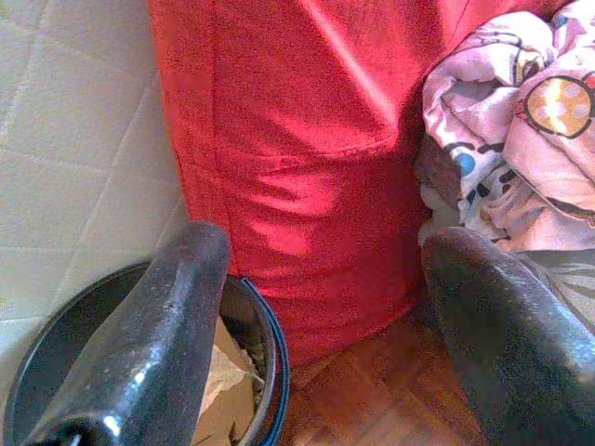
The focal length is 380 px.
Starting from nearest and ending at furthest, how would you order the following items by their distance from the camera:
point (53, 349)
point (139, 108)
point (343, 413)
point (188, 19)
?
1. point (188, 19)
2. point (139, 108)
3. point (53, 349)
4. point (343, 413)

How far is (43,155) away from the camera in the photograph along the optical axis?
1.223ft

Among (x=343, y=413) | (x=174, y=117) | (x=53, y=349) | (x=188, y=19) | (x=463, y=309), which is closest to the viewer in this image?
(x=463, y=309)

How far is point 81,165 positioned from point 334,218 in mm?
304

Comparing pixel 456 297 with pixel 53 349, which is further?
pixel 53 349

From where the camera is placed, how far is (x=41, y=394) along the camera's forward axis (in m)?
0.459

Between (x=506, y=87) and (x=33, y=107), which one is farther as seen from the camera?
(x=506, y=87)

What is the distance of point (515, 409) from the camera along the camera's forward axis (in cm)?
6.3

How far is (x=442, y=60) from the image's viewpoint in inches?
17.78

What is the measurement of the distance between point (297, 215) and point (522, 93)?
290 mm

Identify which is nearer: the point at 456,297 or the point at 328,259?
the point at 456,297

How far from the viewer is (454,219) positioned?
572 millimetres

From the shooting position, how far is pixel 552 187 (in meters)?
0.384

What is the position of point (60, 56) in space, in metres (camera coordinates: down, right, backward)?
(-0.153, -0.216, -0.335)

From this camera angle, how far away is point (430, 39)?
1.194 ft

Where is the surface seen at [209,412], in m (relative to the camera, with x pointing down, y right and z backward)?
(0.257, -0.122, -0.505)

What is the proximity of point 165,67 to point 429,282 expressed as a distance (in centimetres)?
27.2

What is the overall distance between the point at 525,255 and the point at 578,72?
0.215 metres

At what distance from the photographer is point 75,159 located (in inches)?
15.62

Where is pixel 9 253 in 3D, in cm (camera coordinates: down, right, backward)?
(3.2, -31.7, -40.4)

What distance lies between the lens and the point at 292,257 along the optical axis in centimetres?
49.6

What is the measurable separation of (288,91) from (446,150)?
0.229 m

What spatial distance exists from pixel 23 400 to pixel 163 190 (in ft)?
0.965
